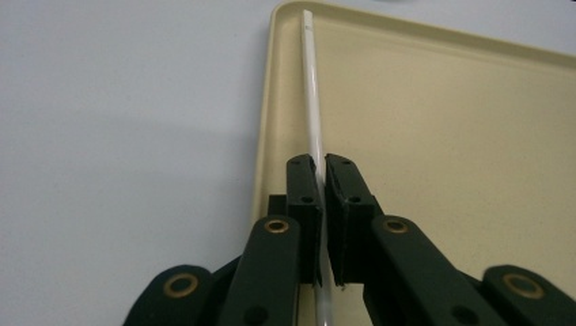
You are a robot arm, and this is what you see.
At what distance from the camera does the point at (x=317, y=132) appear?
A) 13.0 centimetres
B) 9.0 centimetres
A
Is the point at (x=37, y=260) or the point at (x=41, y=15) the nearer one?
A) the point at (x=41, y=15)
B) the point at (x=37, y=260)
B
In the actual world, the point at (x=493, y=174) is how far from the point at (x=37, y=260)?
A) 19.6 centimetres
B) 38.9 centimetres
A
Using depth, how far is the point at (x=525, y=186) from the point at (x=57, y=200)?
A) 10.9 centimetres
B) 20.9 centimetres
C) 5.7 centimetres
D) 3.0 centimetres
B
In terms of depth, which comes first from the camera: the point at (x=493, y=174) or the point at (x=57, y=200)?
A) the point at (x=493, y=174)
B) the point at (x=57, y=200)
B
